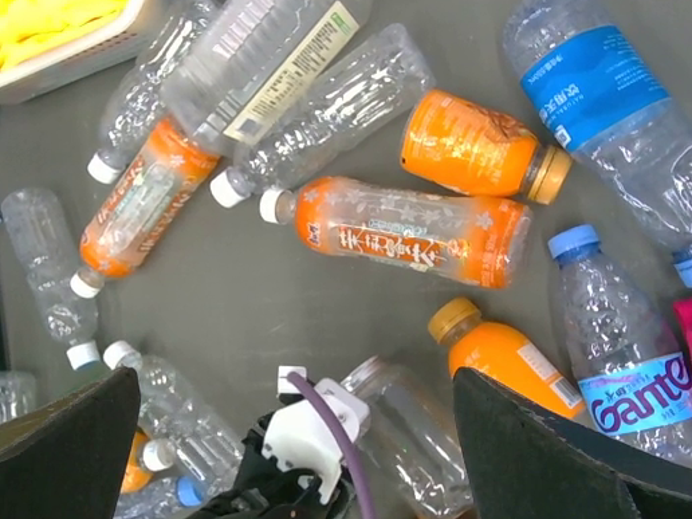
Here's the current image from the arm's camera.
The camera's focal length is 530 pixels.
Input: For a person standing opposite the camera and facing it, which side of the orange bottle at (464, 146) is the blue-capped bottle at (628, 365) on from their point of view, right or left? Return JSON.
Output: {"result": "left"}
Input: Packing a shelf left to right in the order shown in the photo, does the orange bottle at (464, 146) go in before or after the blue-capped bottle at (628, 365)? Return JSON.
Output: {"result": "before"}
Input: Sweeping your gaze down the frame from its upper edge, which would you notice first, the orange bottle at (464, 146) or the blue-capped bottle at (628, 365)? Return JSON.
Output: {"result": "the orange bottle"}
